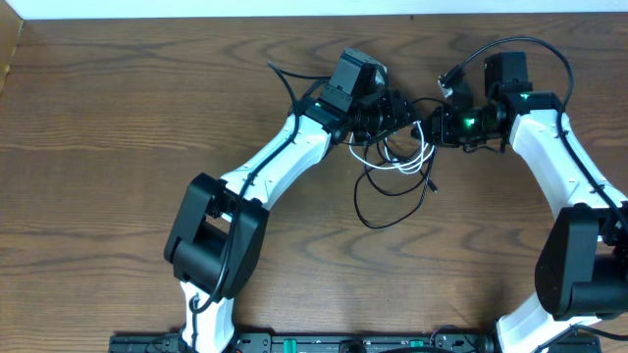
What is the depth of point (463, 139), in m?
0.749
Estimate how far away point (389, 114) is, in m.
0.739
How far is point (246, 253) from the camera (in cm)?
47.8
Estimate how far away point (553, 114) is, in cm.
57.8
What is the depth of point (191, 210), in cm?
48.7
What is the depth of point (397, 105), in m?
0.750
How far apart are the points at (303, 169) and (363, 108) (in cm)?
18.1
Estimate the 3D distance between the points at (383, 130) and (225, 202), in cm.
34.3
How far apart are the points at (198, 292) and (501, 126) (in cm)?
46.3
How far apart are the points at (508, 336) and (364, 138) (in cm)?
38.1
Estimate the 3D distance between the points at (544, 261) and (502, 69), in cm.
30.5
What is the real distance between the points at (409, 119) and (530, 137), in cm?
22.1
